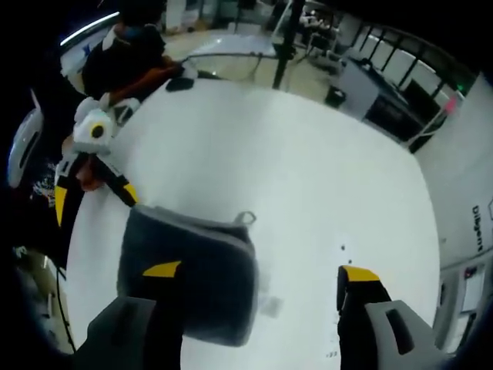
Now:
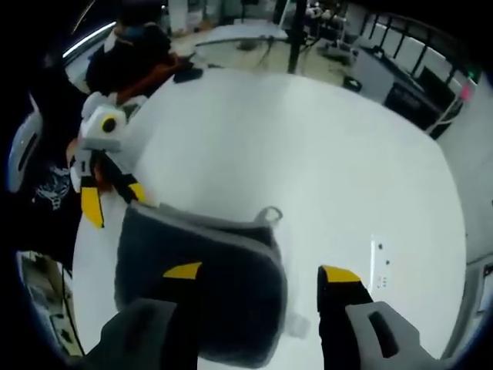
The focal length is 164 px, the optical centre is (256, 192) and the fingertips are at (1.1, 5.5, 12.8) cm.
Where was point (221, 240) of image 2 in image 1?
[206, 235]
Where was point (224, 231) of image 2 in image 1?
[208, 229]
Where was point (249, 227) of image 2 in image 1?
[229, 226]
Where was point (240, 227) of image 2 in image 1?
[222, 226]
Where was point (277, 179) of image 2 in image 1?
[254, 187]
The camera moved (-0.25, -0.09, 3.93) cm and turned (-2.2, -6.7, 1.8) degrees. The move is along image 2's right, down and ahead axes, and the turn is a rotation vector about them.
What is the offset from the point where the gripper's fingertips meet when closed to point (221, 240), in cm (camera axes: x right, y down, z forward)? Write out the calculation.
In image 1: (206, 235)
Lens distortion: too large to triangulate
Estimated depth ~ 15.8 cm
Right of the camera ~ -3.6 cm
Down from the camera ~ 4.8 cm
From the fingertips = (right, down, depth) - fingertips = (-3.6, 4.8, 15.8) - (1.1, 5.5, 12.8) = (-4.7, -0.7, 3.0) cm
If I closed now, would that point be between the fingertips? no
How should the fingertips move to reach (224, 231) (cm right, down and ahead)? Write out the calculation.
In image 1: (208, 229)
Lens distortion: small
Corrected for the turn = (208, 229) rotated by (2.2, 6.7, -1.8) degrees = (230, 223)
Parallax in y = 223 - 231 = -8 px, too small to triangulate
Estimated depth ~ 17.1 cm
Right of the camera ~ -3.5 cm
Down from the camera ~ 4.2 cm
From the fingertips = (right, down, depth) - fingertips = (-3.5, 4.2, 17.1) - (1.1, 5.5, 12.8) = (-4.6, -1.3, 4.3) cm
If I closed now, would that point be between the fingertips? no
